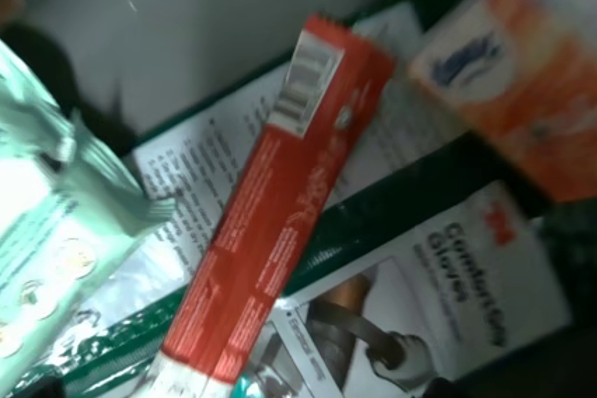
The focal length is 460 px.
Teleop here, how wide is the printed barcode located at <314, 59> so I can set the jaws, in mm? 13 mm
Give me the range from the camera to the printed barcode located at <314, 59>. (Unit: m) 0.15 m
